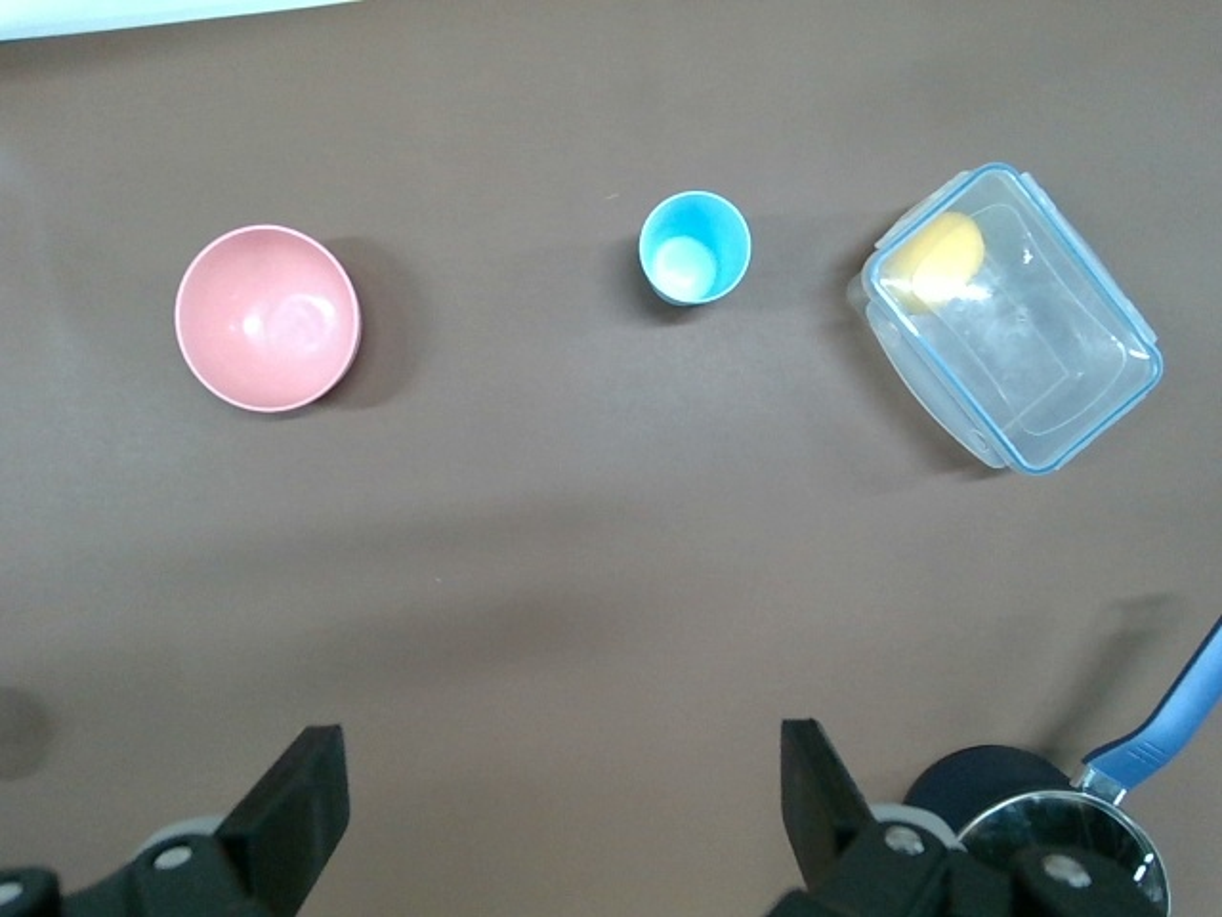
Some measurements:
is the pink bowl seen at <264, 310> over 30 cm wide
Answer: No.
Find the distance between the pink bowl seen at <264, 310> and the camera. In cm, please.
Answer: About 57.1 cm.
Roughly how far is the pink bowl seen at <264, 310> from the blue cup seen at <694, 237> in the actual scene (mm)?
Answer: About 339 mm.
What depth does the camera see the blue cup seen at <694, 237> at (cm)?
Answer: About 57.9 cm.
